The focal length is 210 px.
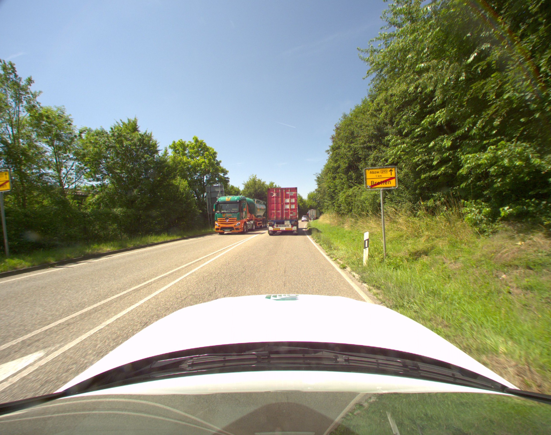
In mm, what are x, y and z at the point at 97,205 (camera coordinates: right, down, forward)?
(-14421, -880, 16330)

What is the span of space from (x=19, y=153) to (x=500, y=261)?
1712 cm

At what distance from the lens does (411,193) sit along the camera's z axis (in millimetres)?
9794

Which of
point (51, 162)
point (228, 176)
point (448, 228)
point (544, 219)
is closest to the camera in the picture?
point (544, 219)

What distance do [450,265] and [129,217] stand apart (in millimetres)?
18397

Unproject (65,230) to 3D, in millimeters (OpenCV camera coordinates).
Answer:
(-10898, 737, 10520)

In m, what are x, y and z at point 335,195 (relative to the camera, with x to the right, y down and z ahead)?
(6.00, -2.24, 22.04)

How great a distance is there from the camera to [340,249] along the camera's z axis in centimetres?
853

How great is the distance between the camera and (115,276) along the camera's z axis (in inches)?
214

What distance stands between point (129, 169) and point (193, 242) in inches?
323

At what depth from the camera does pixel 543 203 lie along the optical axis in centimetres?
499

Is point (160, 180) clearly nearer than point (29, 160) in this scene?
No

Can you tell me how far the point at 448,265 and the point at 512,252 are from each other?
128 centimetres

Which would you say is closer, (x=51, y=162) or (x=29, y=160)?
(x=29, y=160)

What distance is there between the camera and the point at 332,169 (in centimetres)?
1980

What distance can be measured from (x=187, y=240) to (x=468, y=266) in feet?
47.7

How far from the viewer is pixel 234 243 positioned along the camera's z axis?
469 inches

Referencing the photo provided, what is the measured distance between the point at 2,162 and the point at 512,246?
17635mm

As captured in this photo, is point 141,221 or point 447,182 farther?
point 141,221

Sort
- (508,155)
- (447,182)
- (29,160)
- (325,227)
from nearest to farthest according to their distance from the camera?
(508,155), (447,182), (29,160), (325,227)

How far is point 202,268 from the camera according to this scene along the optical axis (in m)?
6.17

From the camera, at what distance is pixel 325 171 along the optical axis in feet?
81.3

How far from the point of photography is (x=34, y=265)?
6.51 m
